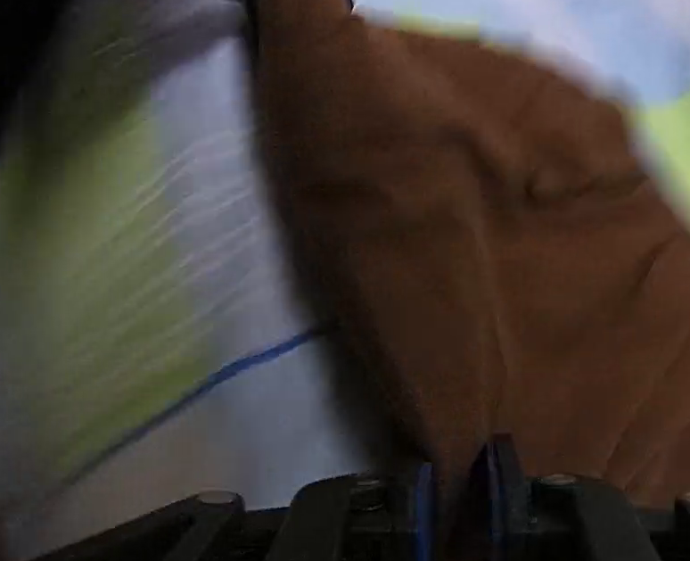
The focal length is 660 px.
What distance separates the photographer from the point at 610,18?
585mm

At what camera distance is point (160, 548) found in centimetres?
8.1

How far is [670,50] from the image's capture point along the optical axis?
54.9 centimetres

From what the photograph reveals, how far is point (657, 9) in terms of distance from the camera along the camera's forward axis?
0.561m

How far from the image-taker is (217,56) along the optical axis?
8.64 inches

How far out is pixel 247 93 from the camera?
212 millimetres

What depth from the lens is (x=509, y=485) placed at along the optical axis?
0.337 feet

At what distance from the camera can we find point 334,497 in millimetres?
91
